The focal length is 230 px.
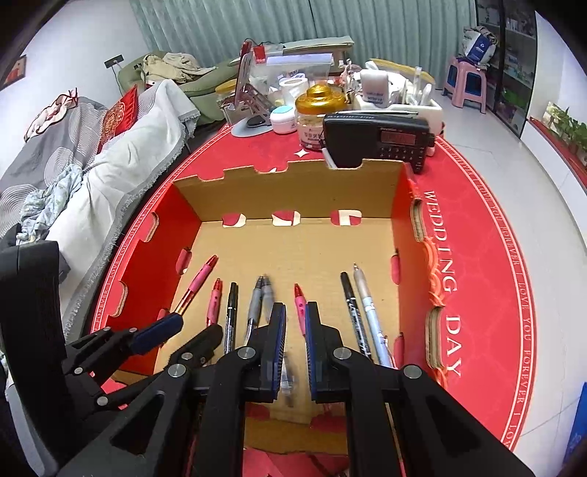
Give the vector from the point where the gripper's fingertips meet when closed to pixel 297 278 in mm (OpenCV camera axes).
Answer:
(0, -7, 116)

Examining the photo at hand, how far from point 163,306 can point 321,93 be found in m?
0.390

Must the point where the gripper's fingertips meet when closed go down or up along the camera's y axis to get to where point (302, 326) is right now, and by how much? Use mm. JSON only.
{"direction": "down", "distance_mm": 36}

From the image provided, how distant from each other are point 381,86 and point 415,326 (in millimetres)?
295

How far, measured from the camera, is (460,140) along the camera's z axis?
1.033 metres

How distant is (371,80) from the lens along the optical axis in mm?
229

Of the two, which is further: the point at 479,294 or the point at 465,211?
the point at 465,211

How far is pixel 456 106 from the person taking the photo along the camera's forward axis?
51.57 inches

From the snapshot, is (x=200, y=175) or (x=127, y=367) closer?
(x=127, y=367)

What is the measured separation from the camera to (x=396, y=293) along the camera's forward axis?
0.213 metres

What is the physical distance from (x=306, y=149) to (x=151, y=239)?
11.83 inches

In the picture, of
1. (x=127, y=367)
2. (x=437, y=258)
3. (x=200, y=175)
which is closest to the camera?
(x=437, y=258)

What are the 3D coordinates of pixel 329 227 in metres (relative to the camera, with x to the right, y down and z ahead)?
(0.041, -0.029, 0.275)

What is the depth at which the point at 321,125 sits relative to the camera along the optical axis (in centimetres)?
32.4

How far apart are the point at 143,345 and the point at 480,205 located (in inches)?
16.90

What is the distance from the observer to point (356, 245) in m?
0.254

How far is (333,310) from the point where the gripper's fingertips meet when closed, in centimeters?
9.7

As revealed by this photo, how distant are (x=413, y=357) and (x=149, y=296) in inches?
10.75

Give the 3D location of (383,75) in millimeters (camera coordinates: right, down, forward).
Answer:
(116, -232, 215)

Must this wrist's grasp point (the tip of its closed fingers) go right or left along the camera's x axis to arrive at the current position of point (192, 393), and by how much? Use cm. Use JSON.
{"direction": "left", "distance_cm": 3.7}

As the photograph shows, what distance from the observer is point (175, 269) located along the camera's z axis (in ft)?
0.879

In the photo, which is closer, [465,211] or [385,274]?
[385,274]

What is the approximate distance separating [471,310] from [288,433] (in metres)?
0.223

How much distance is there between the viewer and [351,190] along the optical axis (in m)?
0.240

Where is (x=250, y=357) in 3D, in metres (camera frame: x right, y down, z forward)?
(-0.017, 0.039, 0.075)

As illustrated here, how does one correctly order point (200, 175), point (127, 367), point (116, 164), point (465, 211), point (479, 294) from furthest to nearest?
point (116, 164) > point (200, 175) > point (465, 211) > point (479, 294) > point (127, 367)

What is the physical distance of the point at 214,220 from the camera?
1.045 feet
